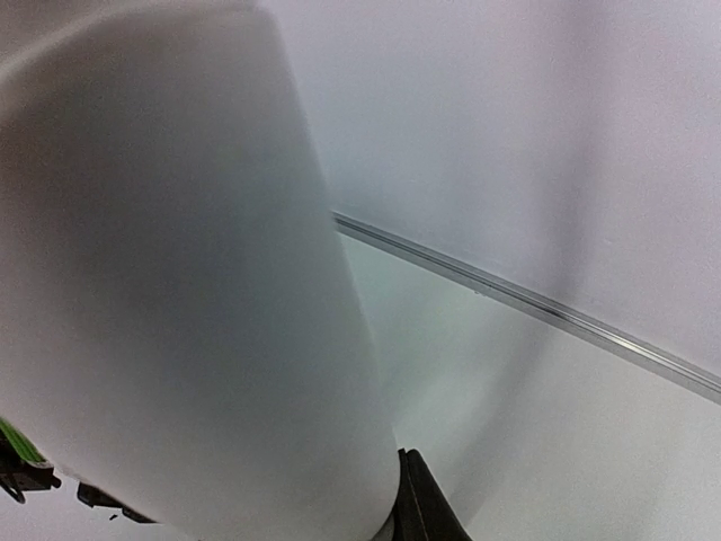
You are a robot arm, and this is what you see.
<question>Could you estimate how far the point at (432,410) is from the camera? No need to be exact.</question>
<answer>Around 332 millimetres</answer>
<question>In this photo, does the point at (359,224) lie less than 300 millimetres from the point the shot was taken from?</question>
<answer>Nope</answer>
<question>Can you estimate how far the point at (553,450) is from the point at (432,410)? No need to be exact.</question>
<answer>Around 116 millimetres</answer>
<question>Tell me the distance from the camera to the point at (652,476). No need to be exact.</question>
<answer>Around 225 millimetres</answer>
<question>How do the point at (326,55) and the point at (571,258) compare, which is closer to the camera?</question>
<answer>The point at (571,258)</answer>
